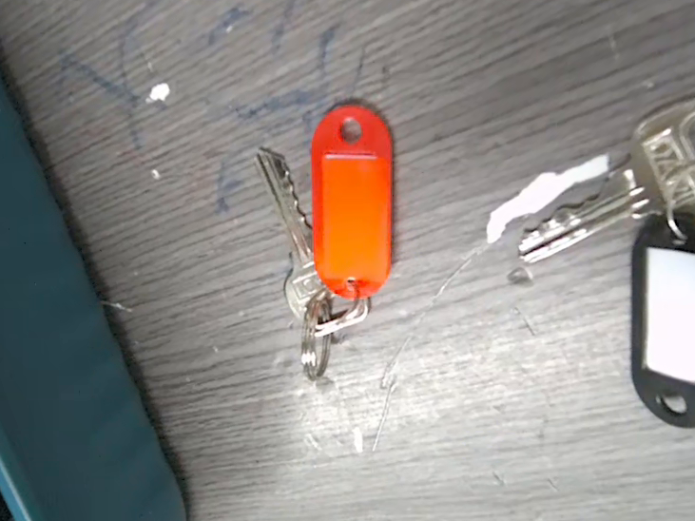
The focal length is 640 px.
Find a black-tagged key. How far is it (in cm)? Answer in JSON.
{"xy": [682, 268], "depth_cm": 14.7}
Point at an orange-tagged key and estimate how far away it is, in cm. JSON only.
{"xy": [352, 145], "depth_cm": 17.0}
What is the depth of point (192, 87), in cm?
18.6
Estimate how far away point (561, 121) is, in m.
0.15
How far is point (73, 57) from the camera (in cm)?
19.9
